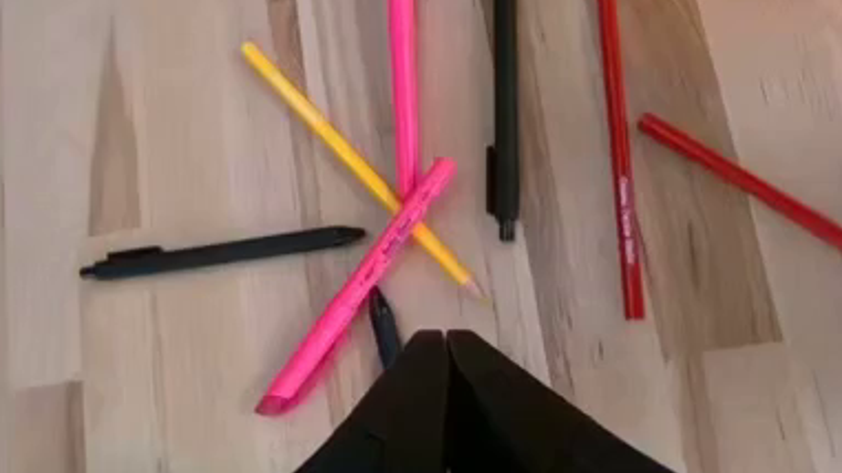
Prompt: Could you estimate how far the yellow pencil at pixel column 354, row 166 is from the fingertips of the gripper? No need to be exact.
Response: around 22 centimeters

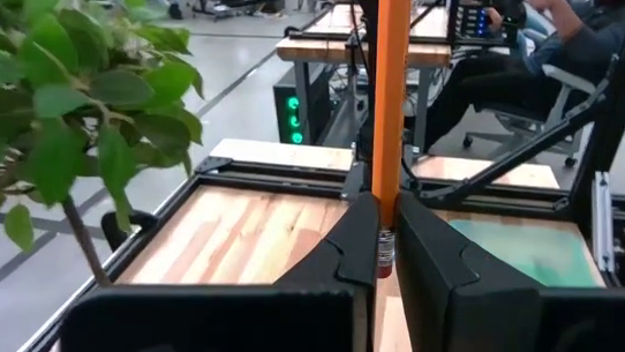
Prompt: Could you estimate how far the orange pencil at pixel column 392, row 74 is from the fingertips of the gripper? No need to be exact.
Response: around 4 centimeters

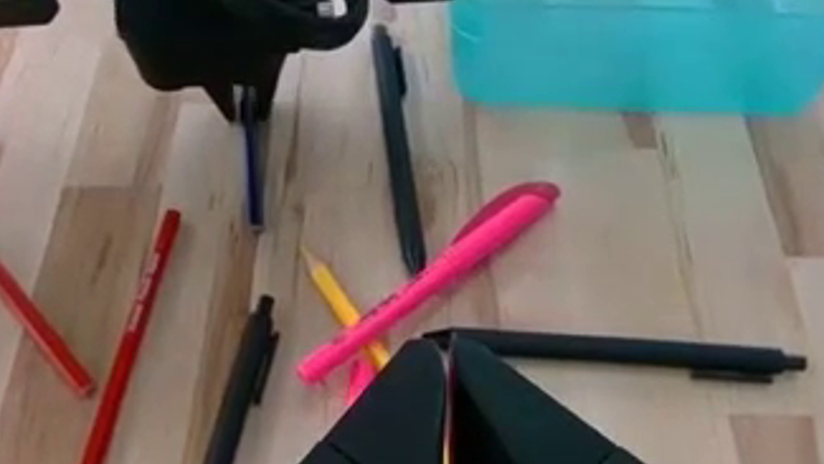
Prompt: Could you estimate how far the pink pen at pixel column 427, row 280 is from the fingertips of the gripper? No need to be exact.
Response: around 21 centimeters

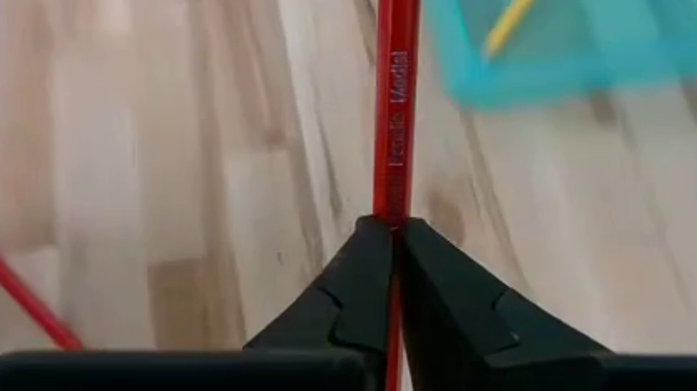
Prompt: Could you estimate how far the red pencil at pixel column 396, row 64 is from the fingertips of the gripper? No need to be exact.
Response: around 4 centimeters

